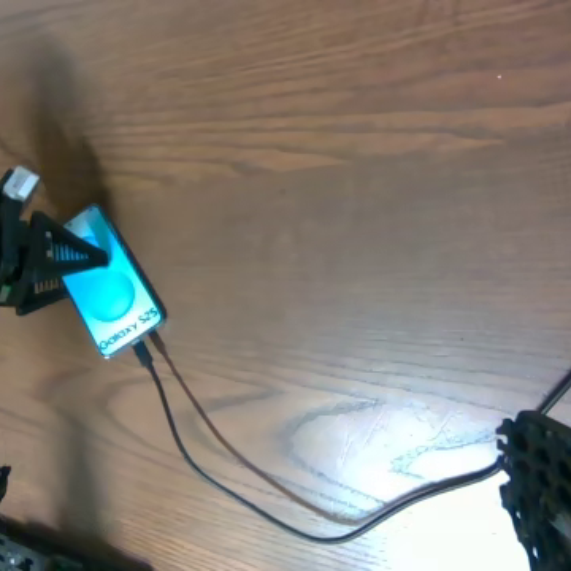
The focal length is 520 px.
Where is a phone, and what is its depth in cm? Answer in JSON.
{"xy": [116, 300], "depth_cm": 49.4}
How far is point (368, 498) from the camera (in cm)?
39.0
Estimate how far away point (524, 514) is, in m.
0.081
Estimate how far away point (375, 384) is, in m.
0.385
